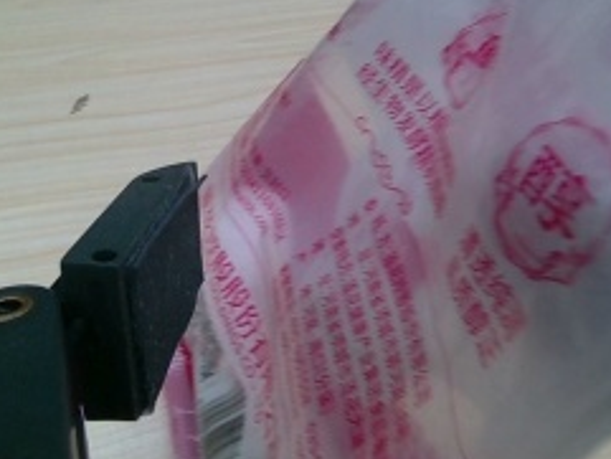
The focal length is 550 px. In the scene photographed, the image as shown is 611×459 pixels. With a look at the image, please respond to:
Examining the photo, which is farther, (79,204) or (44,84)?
(44,84)

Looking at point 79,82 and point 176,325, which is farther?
point 79,82

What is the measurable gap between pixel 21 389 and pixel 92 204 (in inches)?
6.80

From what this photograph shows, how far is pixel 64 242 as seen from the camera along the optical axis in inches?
8.31

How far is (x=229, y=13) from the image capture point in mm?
335

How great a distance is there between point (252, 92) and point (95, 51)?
0.091 m

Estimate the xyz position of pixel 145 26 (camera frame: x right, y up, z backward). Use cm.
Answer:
(-9.3, 11.9, -31.7)

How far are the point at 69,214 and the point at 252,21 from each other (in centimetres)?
17.6

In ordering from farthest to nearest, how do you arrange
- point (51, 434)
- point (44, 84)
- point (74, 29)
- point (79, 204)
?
point (74, 29)
point (44, 84)
point (79, 204)
point (51, 434)

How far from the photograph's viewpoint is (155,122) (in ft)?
0.854

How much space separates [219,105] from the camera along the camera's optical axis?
0.273m

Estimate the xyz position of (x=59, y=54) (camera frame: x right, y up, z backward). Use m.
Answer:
(-0.132, 0.094, -0.292)

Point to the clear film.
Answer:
(495, 216)

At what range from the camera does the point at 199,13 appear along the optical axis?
1.090 ft

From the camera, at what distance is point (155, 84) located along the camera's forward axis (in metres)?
0.281

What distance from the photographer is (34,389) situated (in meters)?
0.063

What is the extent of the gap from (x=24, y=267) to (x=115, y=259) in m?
0.148

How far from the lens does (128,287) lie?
0.076 m
